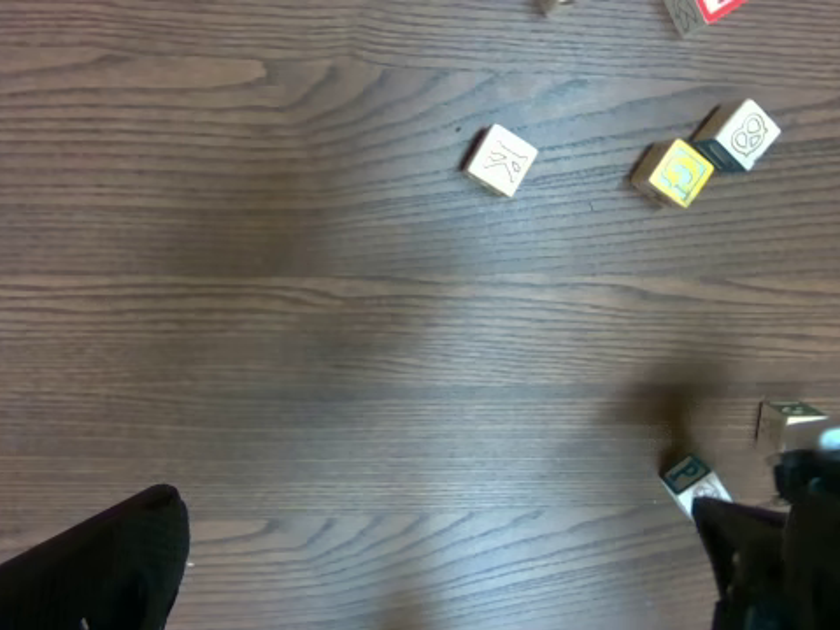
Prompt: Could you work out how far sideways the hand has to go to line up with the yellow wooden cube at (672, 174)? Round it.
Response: right by 11 cm

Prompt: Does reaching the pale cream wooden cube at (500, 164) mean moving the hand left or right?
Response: right

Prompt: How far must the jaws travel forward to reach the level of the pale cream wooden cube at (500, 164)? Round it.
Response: approximately 25 cm

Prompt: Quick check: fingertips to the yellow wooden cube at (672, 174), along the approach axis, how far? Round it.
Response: approximately 26 cm

